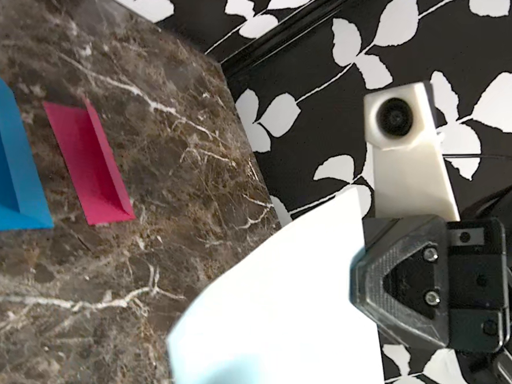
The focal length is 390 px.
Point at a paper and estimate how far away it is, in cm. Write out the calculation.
Position in the image: (78, 128)
Opposite edges: (69, 106), (112, 222)
Size in pixels = √((112 - 69)² + (222 - 106)²) = 124 px
True size ≈ 11.9 cm
Depth = focal length · true size / size in pixels = 390 · 11.9 / 124 = 37.4 cm
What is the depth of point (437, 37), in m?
0.74
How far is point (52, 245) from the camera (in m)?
0.32
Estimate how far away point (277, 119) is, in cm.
86.4
